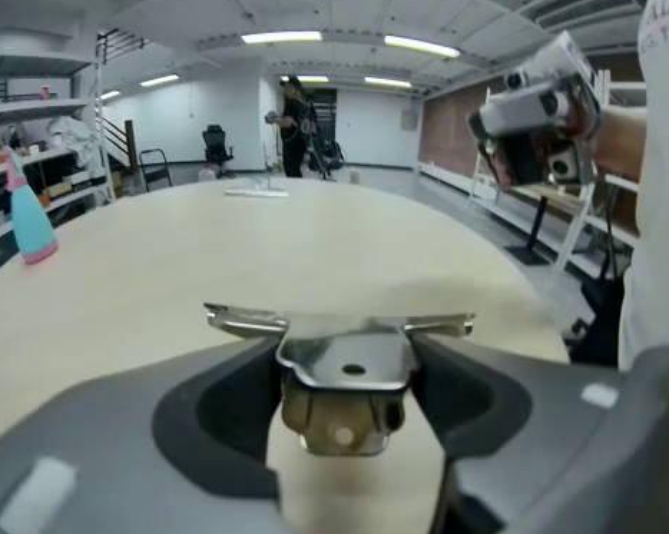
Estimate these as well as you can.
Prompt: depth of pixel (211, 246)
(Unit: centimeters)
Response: 32 cm.

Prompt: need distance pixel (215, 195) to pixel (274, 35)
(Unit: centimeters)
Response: Roughly 351 cm.

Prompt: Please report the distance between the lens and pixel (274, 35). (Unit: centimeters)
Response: Close to 201 cm.

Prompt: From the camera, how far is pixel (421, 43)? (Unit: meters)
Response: Somewhere near 1.98 m.

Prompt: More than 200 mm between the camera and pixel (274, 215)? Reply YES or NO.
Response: YES

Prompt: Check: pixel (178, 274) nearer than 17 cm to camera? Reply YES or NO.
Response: NO

